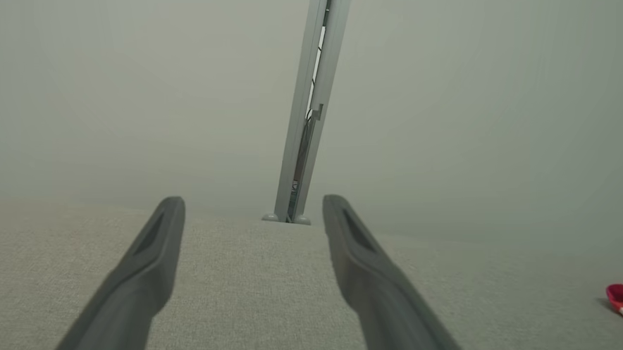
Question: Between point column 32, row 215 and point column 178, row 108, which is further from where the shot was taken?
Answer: point column 178, row 108

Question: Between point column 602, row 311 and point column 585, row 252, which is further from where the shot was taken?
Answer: point column 585, row 252

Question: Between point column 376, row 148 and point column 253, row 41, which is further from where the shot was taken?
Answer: point column 376, row 148

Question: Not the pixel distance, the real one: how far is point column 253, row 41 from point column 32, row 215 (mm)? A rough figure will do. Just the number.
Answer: 461

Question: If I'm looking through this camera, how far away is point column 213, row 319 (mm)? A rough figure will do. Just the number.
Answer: 275

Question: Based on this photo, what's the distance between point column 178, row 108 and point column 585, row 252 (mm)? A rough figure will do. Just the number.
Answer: 1007

